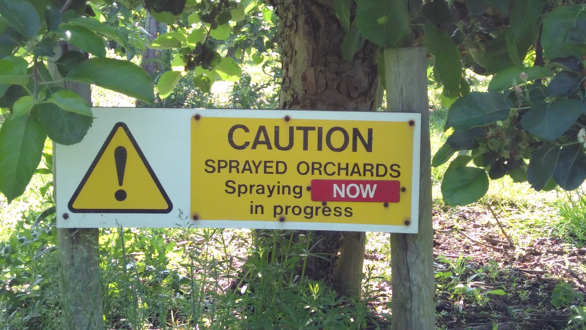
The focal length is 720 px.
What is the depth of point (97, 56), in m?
1.206
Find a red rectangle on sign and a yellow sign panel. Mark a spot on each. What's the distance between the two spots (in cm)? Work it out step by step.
Red rectangle on sign: at (356, 190), depth ≈ 139.9 cm
Yellow sign panel: at (303, 169), depth ≈ 140.1 cm
Gap in the image plane ≈ 11.0 cm
Depth gap = 140.1 - 139.9 = 0.2 cm
Straight-line distance = √(gap in the image plane² + depth gap²) = √(11.0² + 0.2²) = 11.0 cm
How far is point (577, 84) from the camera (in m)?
1.153
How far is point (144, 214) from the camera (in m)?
1.417
